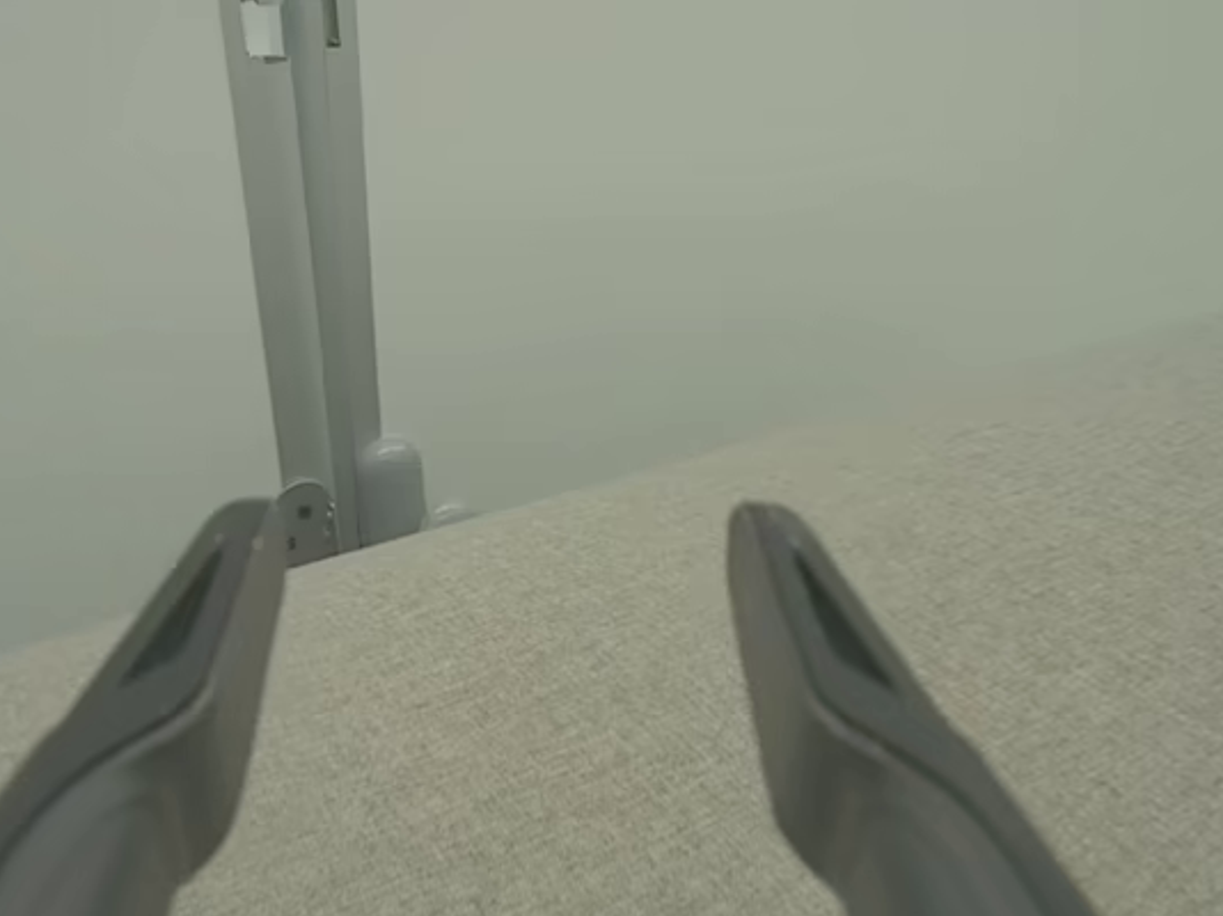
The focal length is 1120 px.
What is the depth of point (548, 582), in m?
0.316
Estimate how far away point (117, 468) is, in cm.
58.6
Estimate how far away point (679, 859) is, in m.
0.218
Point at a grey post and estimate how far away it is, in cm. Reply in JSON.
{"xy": [289, 101], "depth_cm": 55.5}
